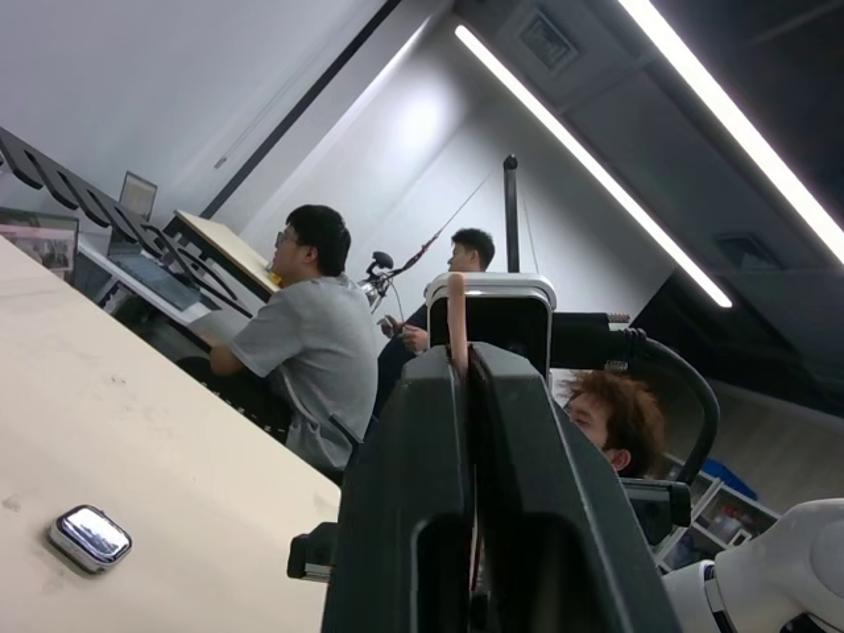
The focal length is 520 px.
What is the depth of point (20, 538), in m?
0.24
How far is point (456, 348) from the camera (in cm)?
9.1
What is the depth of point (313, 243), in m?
1.40
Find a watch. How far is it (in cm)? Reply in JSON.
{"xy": [90, 537], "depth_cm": 26.5}
